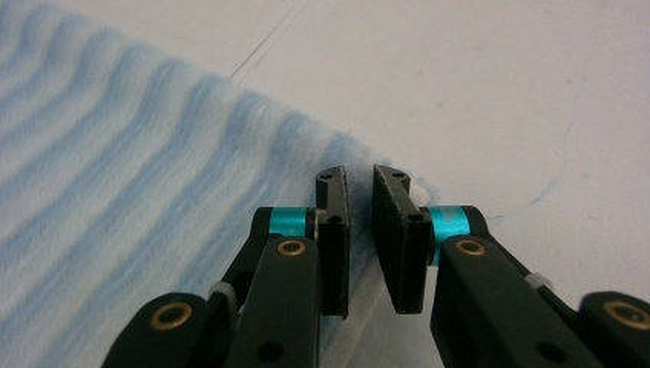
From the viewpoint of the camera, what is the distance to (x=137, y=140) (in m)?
0.131

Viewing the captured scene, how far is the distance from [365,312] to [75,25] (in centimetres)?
18.8

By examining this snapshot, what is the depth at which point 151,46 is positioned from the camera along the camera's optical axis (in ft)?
0.501

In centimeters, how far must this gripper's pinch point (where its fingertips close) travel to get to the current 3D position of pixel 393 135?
3.5

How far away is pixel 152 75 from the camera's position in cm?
14.1

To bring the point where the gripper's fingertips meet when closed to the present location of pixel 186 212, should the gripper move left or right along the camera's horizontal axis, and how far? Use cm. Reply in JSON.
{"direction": "left", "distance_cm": 5.0}

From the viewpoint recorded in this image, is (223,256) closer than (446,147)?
Yes

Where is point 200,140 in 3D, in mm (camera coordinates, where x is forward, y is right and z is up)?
(121, -45, 16)

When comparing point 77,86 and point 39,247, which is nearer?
point 39,247

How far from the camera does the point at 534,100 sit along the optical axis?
0.135m

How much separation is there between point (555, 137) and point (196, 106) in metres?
0.139

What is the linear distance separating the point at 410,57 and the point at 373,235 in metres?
0.092

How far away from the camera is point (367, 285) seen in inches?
3.53

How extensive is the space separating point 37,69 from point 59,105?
28 mm

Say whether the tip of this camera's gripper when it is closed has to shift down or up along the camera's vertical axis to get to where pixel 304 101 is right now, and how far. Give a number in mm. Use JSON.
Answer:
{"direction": "up", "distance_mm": 40}

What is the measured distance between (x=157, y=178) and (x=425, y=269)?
0.099 meters

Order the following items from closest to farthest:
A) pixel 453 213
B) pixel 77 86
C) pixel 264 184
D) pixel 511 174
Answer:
pixel 453 213 < pixel 264 184 < pixel 511 174 < pixel 77 86

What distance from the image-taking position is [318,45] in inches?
6.03

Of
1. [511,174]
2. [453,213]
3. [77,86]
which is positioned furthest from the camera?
[77,86]

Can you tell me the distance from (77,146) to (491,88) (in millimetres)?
170

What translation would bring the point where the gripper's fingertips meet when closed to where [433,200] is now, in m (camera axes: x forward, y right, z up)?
(0.003, 0.029, 0.001)

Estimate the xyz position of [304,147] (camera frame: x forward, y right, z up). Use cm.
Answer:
(9.9, -0.6, 1.1)

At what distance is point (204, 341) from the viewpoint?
51 mm

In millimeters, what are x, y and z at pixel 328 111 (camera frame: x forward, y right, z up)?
(136, 2, 29)

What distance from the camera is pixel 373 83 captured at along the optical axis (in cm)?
14.2

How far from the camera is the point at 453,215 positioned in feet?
0.255
